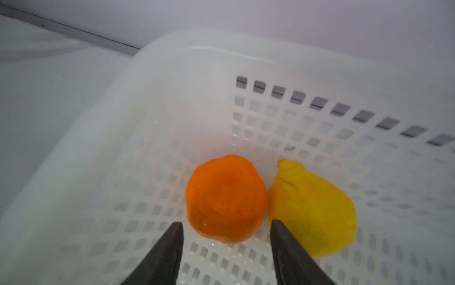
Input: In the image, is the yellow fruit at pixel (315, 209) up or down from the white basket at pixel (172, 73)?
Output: down
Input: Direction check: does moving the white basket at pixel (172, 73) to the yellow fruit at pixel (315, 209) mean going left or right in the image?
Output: right
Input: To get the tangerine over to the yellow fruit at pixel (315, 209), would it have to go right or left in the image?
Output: right
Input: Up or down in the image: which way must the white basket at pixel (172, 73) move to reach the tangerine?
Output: down
